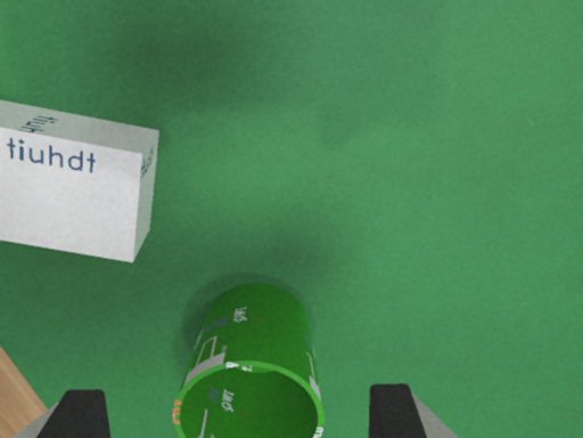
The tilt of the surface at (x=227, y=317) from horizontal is 85°.
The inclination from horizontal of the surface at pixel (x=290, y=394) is 86°.
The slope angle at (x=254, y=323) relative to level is 86°.
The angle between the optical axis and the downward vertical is 26°.
